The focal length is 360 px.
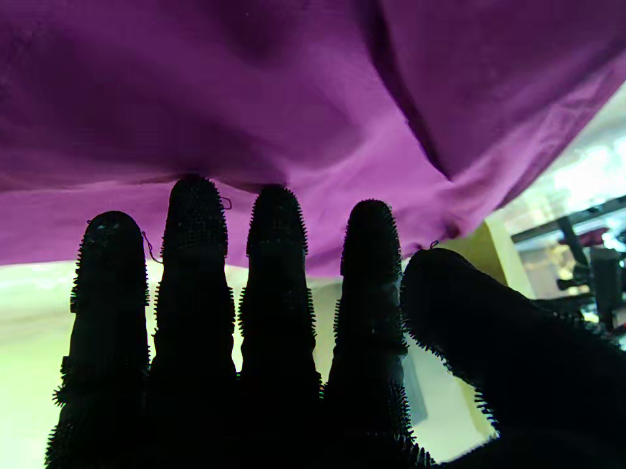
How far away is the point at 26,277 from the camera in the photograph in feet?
0.744

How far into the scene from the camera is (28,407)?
0.448 meters

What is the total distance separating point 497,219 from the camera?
518 mm

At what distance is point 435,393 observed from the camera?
1044 millimetres

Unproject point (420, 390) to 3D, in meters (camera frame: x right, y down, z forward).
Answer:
(0.289, 0.428, 1.003)

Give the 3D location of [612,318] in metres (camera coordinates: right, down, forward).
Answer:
(0.266, 0.076, 0.343)

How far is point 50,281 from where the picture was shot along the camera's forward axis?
0.827ft

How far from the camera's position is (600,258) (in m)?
0.347

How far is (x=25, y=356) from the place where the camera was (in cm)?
46.6

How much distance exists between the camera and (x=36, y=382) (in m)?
0.465

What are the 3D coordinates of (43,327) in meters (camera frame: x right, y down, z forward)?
(-0.330, 0.115, 0.402)

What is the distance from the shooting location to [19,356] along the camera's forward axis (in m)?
0.460

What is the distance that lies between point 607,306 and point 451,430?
86.0 cm
